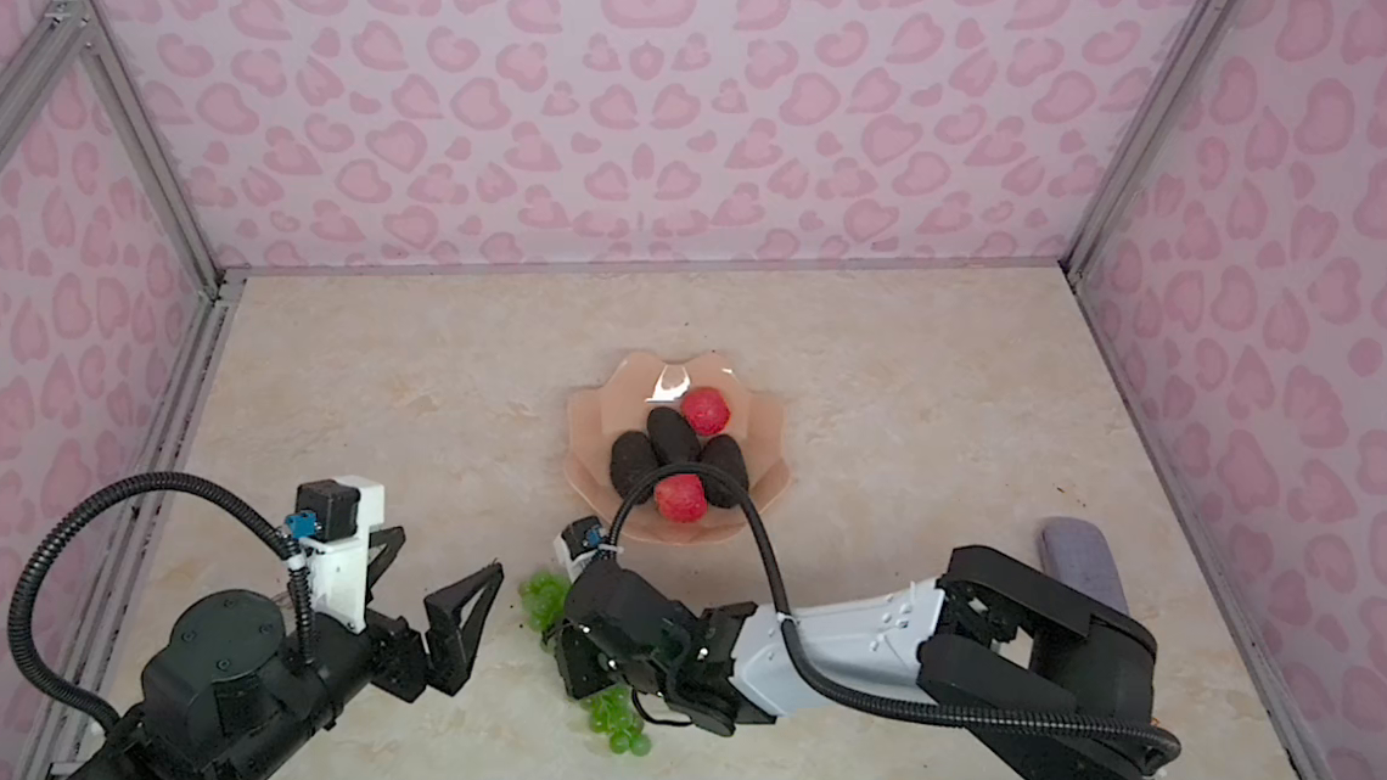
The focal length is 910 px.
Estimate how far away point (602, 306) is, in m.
1.20
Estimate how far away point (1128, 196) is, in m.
1.15
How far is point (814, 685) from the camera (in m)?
0.60
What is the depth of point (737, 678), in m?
0.64
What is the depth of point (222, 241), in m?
1.24
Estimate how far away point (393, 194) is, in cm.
117.2
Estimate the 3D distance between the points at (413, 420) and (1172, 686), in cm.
83.6
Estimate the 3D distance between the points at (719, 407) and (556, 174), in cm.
36.6
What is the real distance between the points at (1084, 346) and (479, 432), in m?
0.77
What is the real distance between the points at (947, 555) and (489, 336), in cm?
59.6
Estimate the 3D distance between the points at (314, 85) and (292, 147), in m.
0.10
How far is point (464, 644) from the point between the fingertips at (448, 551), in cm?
7.9
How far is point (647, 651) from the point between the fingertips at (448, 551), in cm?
17.0
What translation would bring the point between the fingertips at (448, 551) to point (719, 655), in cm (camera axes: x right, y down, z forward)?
19.8, 7.5, -0.2
